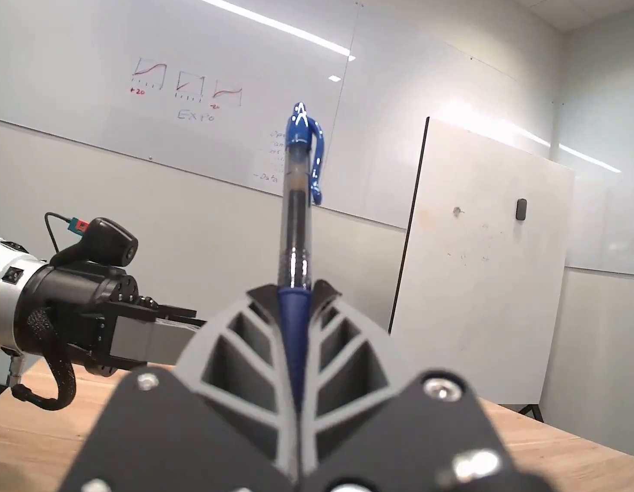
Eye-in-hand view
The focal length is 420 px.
<question>I need to know which is nearer the camera, point <213, 195> or point <394, 25>.</question>
<answer>Point <213, 195>.</answer>
<question>What distance is point <3, 96> from the camera at? Roughly is fine.</question>
<answer>156 cm.</answer>
<question>closest to cam between point <554, 291> and point <424, 315>?</question>
<answer>Point <424, 315>.</answer>
<question>Q: distance between point <570, 35> and point <3, 96>? Roughly is fine.</question>
<answer>373 cm.</answer>
<question>i need the depth for point <73, 112>
Roughly is fine.</question>
<answer>169 cm.</answer>
